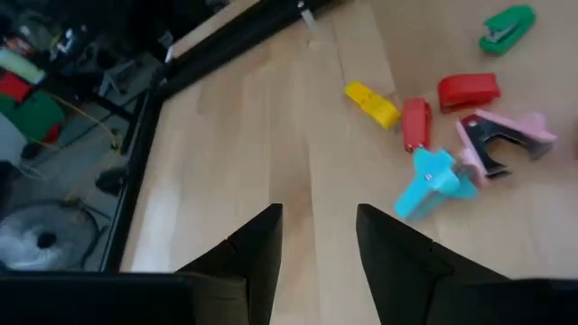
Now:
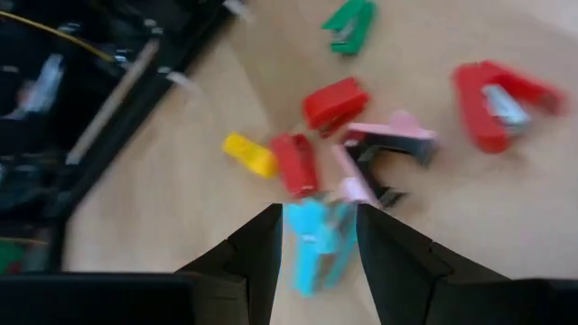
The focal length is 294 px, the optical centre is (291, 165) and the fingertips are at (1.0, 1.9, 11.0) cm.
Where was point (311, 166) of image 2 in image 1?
[427, 129]
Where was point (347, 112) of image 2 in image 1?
[476, 99]
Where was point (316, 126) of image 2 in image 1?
[444, 103]
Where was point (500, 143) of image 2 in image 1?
out of view
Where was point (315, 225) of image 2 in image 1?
[440, 170]
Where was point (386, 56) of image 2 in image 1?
[528, 64]
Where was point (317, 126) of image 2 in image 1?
[445, 103]
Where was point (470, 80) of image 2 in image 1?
out of view
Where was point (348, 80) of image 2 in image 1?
[488, 75]
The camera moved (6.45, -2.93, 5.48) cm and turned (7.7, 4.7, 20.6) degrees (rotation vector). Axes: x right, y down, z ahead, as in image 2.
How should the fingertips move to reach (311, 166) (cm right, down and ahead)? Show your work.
Same point in image 1: (427, 129)
Lens distortion: small
With the camera's turn undone = (427, 129) rotated by (-7.7, -4.7, -20.6) degrees = (384, 129)
Disparity in x = 384 − 311 = 73 px
Pixels from centre = 384 − 291 = 93 px
Depth = (focal length × move right − pixels from centre × move ahead) ÷ disparity = (294 × 6.45 − 93 × 5.48) ÷ 73 = (1896.3 − 509.64) ÷ 73 = 1386.66 ÷ 73 = 19.0 cm
Right of the camera = (x − centre x) × depth ÷ focal length = (311 − 291) × 19.0 ÷ 294 = 1.3 cm
Down from the camera = (y − centre y) × depth ÷ focal length = (166 − 165) × 19.0 ÷ 294 = 0.1 cm
From the fingertips = (right, down, depth) − fingertips = (1.3, 0.1, 19.0) − (1.0, 1.9, 11.0) = (0.3, -1.8, 8.0) cm
Between the fingers? no
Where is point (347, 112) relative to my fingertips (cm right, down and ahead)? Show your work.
Same point in image 1: (476, 99)
Lens distortion: small
With the camera's turn undone = (476, 99) rotated by (-7.7, -4.7, -20.6) degrees = (414, 89)
Disparity in x = 414 − 347 = 67 px
Pixels from centre = 414 − 291 = 123 px
Depth = (focal length × move right − pixels from centre × move ahead) ÷ disparity = (294 × 6.45 − 123 × 5.48) ÷ 67 = (1896.3 − 674.04) ÷ 67 = 1222.26 ÷ 67 = 18.2 cm
Right of the camera = (x − centre x) × depth ÷ focal length = (347 − 291) × 18.2 ÷ 294 = 3.5 cm
Down from the camera = (y − centre y) × depth ÷ focal length = (112 − 165) × 18.2 ÷ 294 = -3.3 cm
From the fingertips = (right, down, depth) − fingertips = (3.5, -3.3, 18.2) − (1.0, 1.9, 11.0) = (2.5, -5.2, 7.2) cm
Between the fingers? no
